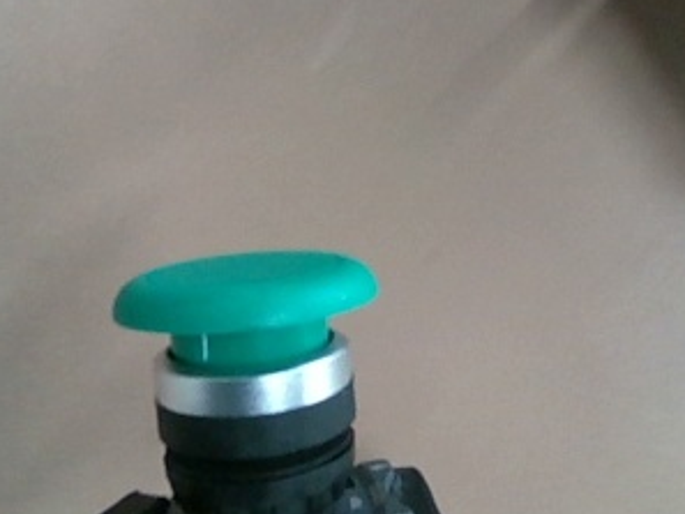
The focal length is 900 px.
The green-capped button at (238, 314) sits 120 mm from the camera.
